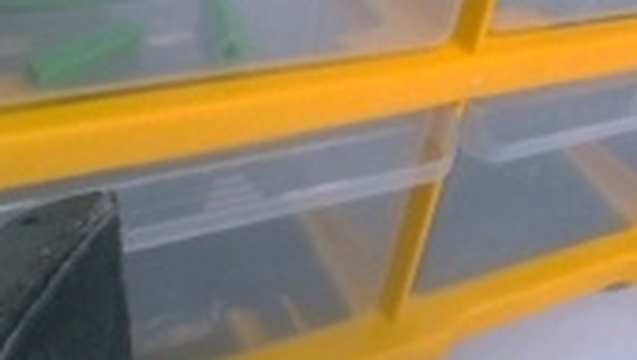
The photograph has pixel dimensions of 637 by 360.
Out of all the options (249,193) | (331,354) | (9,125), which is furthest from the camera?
(331,354)

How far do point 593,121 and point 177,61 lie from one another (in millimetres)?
121

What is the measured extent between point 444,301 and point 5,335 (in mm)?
199

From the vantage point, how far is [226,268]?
0.689 feet

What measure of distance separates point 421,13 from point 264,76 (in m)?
0.038

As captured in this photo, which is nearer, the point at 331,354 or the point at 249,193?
the point at 249,193

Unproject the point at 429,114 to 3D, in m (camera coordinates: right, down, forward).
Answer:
(0.026, -0.015, 0.189)

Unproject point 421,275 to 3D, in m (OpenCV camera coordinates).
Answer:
(0.032, 0.030, 0.251)

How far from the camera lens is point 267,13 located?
157 mm

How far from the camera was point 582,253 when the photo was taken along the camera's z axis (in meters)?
0.286

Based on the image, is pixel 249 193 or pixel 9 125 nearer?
pixel 9 125

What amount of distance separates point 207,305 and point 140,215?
0.191 ft

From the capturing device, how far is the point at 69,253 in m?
0.085

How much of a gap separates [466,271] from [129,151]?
0.142 m

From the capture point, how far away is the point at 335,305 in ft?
0.783

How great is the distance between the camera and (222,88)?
161 millimetres

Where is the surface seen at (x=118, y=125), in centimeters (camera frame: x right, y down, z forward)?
(-3.6, -1.0, 14.9)

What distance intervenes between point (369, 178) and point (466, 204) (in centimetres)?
6.3

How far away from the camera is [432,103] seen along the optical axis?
18.6 centimetres

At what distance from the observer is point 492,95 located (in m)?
0.197

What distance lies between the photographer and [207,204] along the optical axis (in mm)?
170

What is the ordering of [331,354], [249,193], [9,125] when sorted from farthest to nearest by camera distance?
[331,354], [249,193], [9,125]
